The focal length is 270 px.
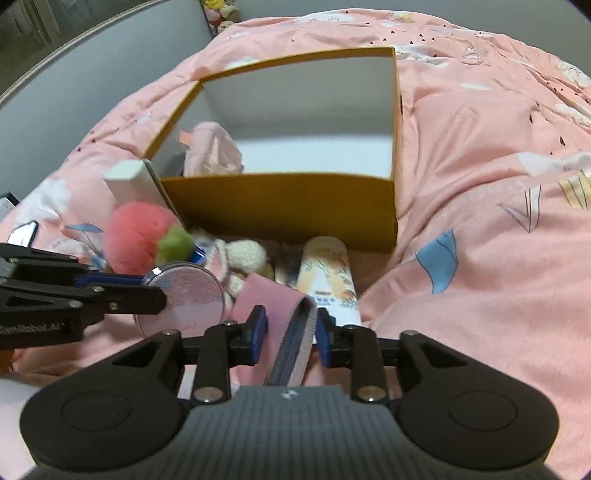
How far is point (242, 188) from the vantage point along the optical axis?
0.233 meters

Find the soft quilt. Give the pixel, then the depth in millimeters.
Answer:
[480,222], 150 millimeters

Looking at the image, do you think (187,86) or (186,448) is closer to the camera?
(186,448)

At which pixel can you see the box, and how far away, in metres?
[281, 207], 0.241 metres

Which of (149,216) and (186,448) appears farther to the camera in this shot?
(149,216)

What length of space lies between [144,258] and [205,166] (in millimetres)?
143

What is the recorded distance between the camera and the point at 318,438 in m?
0.041

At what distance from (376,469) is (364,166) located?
0.332 m

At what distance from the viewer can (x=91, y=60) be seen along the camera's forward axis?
3.146 feet

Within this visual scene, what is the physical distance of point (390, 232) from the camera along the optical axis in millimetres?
228

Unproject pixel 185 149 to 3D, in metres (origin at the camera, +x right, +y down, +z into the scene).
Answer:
(-0.155, -0.146, 0.368)

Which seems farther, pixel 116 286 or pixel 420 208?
pixel 420 208

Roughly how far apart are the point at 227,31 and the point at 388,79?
1.098 meters

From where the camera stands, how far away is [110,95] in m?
1.179

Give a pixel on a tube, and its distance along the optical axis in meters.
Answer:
(327, 273), 0.237 meters

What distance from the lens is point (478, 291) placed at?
0.139 metres

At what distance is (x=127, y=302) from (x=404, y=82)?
1.704 feet

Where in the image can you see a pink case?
(281, 325)

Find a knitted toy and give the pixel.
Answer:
(246, 257)

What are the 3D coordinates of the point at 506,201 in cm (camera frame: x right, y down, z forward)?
(14.2, -3.1, 14.0)

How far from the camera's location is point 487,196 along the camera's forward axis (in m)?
0.168

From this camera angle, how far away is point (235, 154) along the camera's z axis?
0.366 m
